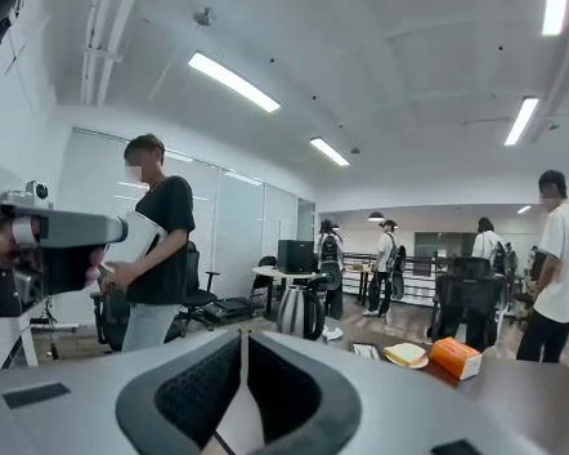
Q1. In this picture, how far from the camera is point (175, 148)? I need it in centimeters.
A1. 246.4 cm

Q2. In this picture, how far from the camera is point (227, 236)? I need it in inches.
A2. 123.5 in

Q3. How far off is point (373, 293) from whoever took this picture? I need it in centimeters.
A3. 338.8 cm

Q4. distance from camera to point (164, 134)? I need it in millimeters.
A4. 2310 mm

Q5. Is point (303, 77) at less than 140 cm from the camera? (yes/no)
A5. no

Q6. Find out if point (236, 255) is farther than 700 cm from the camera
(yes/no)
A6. no

